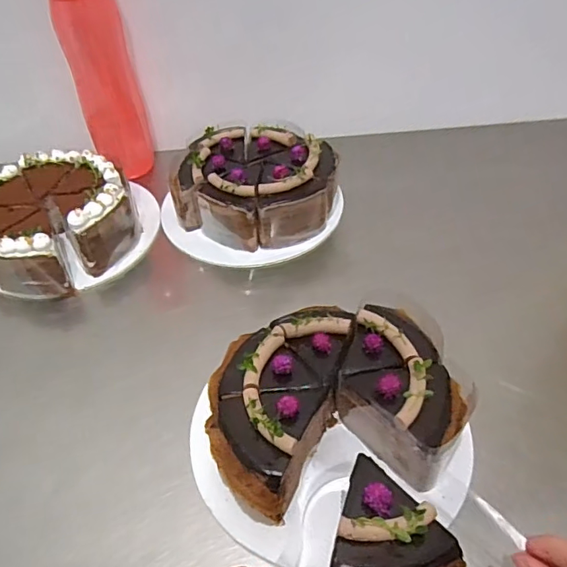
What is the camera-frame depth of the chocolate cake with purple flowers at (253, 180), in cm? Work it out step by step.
Edge pixels: (169, 187), (338, 187)
Actual size across the view ≈ 19.1 cm
Apparent size = 338 − 169 = 169 px
Focal length ≈ 520 px
Distance from the camera = focal length × actual size ÷ apparent size = 520 × 19.1 ÷ 169 = 58.8 cm
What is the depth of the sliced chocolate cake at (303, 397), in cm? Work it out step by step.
Edge pixels: (209, 408), (474, 408)
Actual size across the view ≈ 19.5 cm
Apparent size = 474 − 209 = 265 px
Distance from the camera = focal length × actual size ÷ apparent size = 520 × 19.5 ÷ 265 = 38.3 cm
